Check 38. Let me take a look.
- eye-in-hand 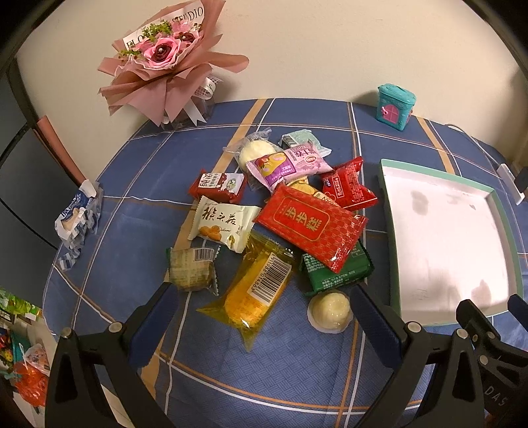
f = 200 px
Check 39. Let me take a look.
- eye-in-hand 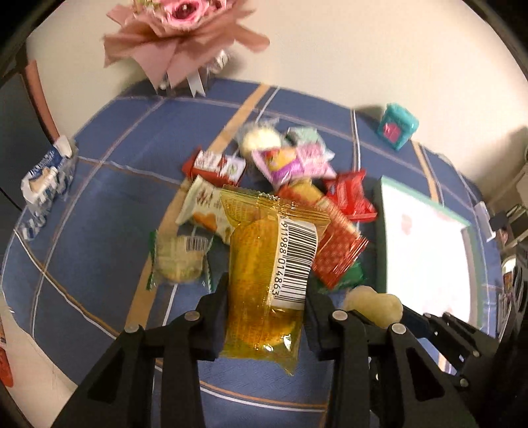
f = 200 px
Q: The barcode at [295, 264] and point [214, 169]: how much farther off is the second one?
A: Approx. 14 cm
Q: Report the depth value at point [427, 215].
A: Approx. 29 cm
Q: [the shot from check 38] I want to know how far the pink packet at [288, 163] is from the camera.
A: Approx. 24 cm
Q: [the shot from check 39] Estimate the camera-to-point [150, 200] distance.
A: Approx. 24 cm
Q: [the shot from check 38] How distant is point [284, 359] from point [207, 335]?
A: Approx. 9 cm
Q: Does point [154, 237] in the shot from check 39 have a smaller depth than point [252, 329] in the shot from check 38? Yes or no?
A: No
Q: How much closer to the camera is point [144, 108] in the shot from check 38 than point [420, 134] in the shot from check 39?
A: 10 cm
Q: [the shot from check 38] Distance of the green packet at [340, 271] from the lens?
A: Approx. 18 cm
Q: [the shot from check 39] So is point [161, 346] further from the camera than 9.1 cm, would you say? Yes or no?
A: No
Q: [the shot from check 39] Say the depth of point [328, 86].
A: Approx. 39 cm
